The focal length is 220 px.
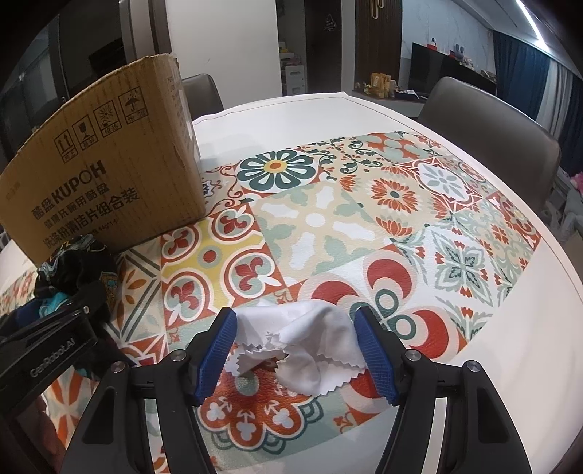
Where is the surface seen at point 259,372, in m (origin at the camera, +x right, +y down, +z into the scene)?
(-0.020, 0.069, 0.114)

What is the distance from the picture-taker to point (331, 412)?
9.8 centimetres

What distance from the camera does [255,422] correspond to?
0.313ft

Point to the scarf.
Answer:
(77, 266)

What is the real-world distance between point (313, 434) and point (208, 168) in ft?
0.953

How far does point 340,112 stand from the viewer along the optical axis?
1.253 feet

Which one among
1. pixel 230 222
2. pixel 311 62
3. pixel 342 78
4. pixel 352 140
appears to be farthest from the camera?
pixel 311 62

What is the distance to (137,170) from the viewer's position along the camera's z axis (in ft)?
0.425

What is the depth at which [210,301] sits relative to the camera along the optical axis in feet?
0.472

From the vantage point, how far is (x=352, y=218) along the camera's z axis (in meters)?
0.187

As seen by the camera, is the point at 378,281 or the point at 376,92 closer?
the point at 378,281

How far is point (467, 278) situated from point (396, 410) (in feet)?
0.384

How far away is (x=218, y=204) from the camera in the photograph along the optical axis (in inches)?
8.20

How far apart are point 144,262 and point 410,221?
0.788ft

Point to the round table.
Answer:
[510,365]

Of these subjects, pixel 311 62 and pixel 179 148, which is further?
pixel 311 62

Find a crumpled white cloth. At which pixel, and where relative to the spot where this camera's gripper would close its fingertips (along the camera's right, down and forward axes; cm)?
(302, 339), offset (0.2, 0.3, -3.4)

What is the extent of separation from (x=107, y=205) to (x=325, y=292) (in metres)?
0.187

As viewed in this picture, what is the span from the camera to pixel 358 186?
0.712 ft

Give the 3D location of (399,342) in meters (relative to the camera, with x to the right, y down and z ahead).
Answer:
(0.044, 0.039, 0.082)
